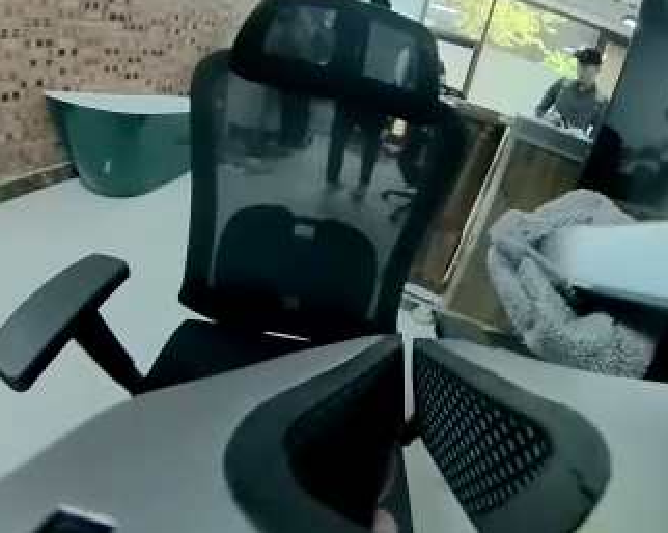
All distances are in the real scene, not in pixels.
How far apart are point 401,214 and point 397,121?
0.179 m

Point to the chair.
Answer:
(310, 210)

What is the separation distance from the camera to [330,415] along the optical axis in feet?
0.273

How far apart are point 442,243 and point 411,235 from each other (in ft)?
2.433

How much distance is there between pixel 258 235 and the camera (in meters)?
0.612

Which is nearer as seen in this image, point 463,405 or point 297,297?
point 463,405

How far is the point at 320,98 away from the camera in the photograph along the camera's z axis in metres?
0.489

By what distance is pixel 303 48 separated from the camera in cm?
44.0

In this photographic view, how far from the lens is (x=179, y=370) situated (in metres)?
0.688

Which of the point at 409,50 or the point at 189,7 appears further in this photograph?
the point at 189,7

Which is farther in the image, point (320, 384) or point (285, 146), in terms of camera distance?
point (285, 146)

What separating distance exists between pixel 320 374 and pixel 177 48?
112.95 inches

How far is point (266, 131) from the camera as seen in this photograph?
0.535m

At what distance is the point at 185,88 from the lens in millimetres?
2340

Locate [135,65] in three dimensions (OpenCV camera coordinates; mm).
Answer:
(-1517, -1305, 1861)

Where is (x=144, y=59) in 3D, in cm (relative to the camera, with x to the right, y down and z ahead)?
(-148.2, -137.4, 188.2)

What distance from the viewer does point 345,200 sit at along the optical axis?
0.578 metres

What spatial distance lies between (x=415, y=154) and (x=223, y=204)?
0.374 meters

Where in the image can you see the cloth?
[546, 281]
